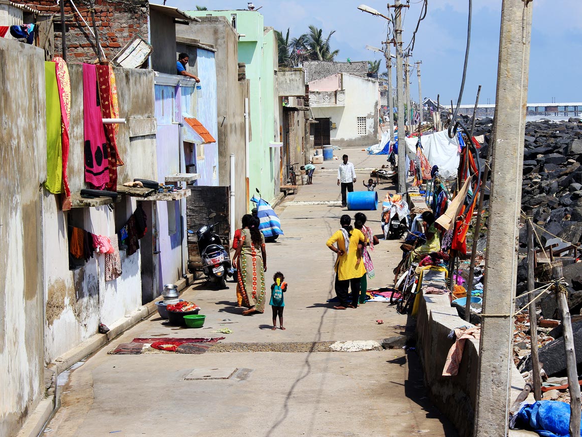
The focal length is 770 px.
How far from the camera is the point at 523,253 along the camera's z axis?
16034mm

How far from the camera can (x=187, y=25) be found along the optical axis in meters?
19.1

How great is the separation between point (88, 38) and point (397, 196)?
376 inches

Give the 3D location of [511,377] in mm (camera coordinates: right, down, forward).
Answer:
(1740, 1253, 6097)

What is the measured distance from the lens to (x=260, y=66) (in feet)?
94.2

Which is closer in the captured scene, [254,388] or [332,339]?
[254,388]

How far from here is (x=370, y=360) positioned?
1003 cm

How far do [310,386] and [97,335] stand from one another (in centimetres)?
354

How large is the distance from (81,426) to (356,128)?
63940mm

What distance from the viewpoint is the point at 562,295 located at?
5.90 m

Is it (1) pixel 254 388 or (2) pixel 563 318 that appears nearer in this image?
(2) pixel 563 318

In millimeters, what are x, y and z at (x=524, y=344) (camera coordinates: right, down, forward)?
(2919, 1578, 9650)

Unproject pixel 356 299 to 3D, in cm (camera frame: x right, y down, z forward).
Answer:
(112, 137, 1313)

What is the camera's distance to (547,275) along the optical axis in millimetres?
13038

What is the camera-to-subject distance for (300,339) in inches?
441

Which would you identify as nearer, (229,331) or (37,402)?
(37,402)

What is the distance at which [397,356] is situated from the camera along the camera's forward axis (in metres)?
10.2

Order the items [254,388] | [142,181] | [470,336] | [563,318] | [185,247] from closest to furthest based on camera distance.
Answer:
[563,318] < [470,336] < [254,388] < [142,181] < [185,247]

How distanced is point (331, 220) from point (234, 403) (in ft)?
56.7

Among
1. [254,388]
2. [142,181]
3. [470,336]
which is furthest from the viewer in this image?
[142,181]

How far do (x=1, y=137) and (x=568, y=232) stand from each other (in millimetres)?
12962

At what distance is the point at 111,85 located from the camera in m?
11.2

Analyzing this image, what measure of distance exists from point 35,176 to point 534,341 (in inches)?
199
